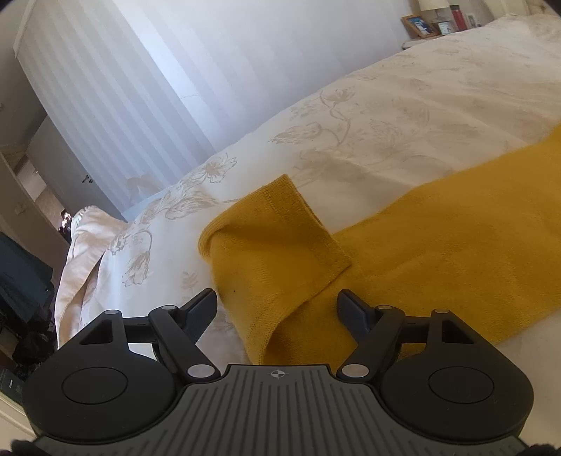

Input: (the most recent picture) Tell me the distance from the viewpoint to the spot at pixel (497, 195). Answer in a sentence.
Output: The depth at the spot at pixel (497, 195) is 141 millimeters.
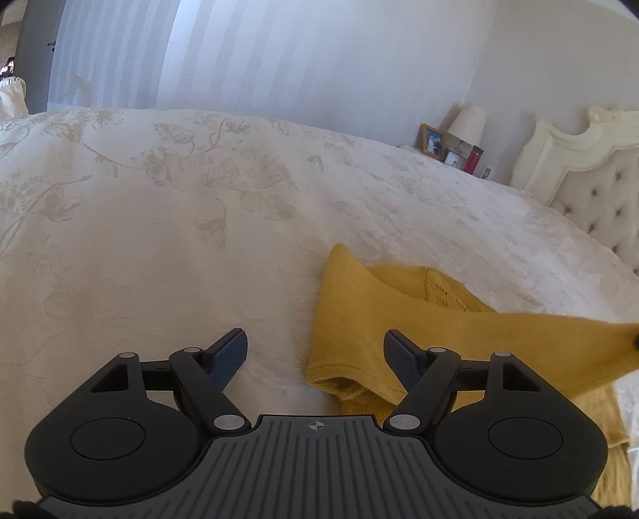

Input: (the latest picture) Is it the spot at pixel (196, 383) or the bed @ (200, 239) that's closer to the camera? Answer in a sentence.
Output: Measured from the camera, the closer of the spot at pixel (196, 383) and the bed @ (200, 239) is the spot at pixel (196, 383).
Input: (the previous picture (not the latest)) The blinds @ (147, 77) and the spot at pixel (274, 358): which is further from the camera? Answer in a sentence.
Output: Of the blinds @ (147, 77) and the spot at pixel (274, 358), the more remote from the camera is the blinds @ (147, 77).
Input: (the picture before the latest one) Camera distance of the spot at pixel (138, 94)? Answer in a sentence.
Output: From the look of it, the spot at pixel (138, 94) is 875 millimeters from the camera.
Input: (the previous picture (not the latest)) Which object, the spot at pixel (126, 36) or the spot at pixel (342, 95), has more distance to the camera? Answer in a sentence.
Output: Ranking the spot at pixel (126, 36) and the spot at pixel (342, 95) by depth, the farther comes out as the spot at pixel (126, 36).
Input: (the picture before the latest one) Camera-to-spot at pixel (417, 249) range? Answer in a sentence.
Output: Along the camera's viewing axis, the spot at pixel (417, 249) is 152 millimeters out.
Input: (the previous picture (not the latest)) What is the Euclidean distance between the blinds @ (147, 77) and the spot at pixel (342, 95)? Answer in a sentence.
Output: The Euclidean distance from the blinds @ (147, 77) to the spot at pixel (342, 95) measures 892 millimeters.
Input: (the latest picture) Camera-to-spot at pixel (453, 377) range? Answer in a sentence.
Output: The camera sees the spot at pixel (453, 377) at a depth of 82 millimeters.
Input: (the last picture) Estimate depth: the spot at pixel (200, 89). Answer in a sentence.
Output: The distance between the camera and the spot at pixel (200, 89) comes out to 904 millimeters.
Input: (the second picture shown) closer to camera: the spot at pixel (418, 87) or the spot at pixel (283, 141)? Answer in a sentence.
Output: Comparing how far the spot at pixel (418, 87) and the spot at pixel (283, 141) are from the camera, the nearer is the spot at pixel (283, 141).
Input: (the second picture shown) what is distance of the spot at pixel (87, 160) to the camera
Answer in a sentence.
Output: The distance between the lens and the spot at pixel (87, 160) is 232 millimeters.
